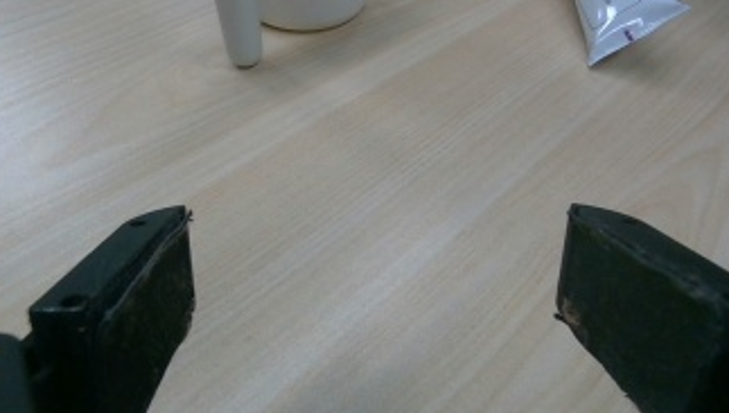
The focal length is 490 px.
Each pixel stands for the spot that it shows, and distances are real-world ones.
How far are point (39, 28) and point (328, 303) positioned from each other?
0.742 feet

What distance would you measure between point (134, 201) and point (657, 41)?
276mm

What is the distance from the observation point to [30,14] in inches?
10.15

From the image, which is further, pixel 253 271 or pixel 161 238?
pixel 253 271

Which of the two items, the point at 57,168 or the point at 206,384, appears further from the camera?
the point at 57,168

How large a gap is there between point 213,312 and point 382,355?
55 millimetres

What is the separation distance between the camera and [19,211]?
0.172 metres

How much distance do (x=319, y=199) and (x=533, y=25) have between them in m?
0.173

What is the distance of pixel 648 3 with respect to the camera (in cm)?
23.9

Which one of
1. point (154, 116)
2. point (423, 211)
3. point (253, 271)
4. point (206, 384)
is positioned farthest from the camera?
point (154, 116)

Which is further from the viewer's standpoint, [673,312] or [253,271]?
[253,271]

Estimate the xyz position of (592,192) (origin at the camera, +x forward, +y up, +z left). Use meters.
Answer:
(0.194, 0.005, -0.088)

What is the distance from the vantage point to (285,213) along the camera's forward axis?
0.592ft

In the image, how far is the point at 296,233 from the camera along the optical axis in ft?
0.574

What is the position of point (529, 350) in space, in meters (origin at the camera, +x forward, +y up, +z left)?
(0.153, -0.044, -0.050)

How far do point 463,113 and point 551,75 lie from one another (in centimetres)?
5.7

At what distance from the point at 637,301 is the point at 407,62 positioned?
19.0 cm

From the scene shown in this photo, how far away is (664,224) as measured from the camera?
18.7 cm

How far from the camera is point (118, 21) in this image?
0.258 metres

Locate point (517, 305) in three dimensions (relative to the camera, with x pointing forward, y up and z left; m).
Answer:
(0.163, -0.032, -0.050)

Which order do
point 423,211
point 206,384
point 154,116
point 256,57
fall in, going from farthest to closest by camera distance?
1. point 256,57
2. point 154,116
3. point 423,211
4. point 206,384

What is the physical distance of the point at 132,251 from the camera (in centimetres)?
7.7

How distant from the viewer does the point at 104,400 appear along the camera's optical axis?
6.4 centimetres
